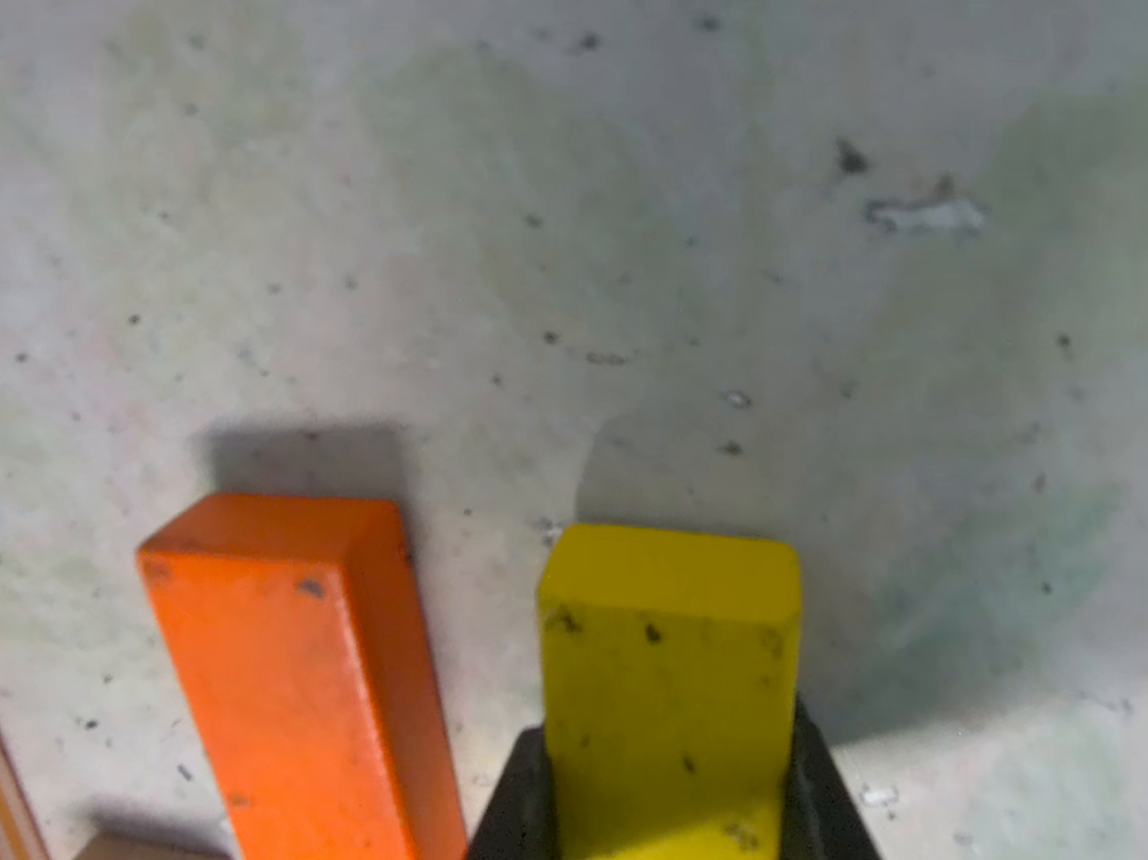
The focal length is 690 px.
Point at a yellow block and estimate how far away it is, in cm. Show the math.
Pixel: (665, 648)
Endpoints: (545, 736), (791, 736)
Apparent size = 791 - 545 = 246 px
Actual size ≈ 2.9 cm
Distance from the camera = focal length * actual size / apparent size = 690 * 2.9 / 246 = 8.1 cm
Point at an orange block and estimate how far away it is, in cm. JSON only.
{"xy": [302, 681], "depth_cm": 8.9}
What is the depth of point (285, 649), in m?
0.087
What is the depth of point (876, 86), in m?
0.066
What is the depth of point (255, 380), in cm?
9.1
